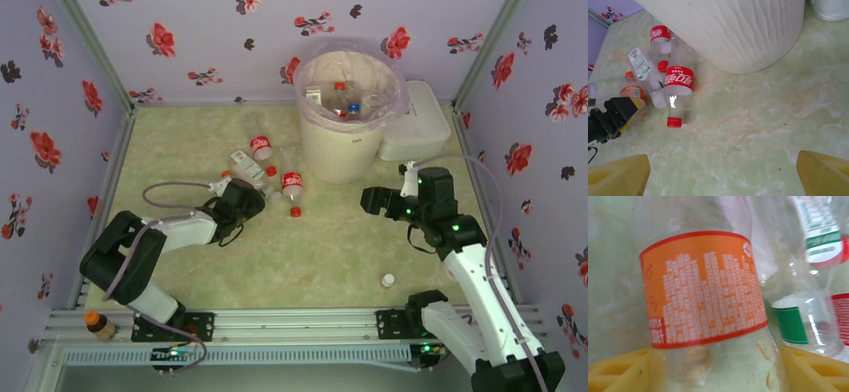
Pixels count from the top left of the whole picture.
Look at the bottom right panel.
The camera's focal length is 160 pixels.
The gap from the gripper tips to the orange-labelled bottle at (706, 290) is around 4.4 cm.
